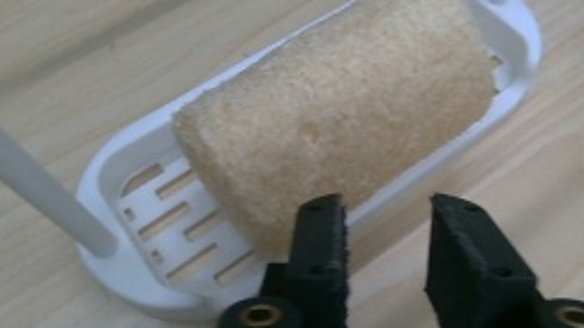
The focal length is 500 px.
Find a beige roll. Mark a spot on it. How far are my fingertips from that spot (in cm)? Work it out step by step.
Where the fingertips would meet: at (386, 239), depth ≈ 11.4 cm
Beige roll: at (363, 95), depth ≈ 13.1 cm
Ahead = object depth − fingertip depth = 13.1 − 11.4 = 1.7 cm
Right of the fingertips ≈ -0.5 cm
Down from the fingertips ≈ -3.6 cm
Distance = √(ahead² + right² + down²) = √(1.7² + (-0.5)² + (-3.6)²) = 4.0 cm
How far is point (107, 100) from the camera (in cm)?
18.0
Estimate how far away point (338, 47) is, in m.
0.133
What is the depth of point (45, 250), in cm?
15.5
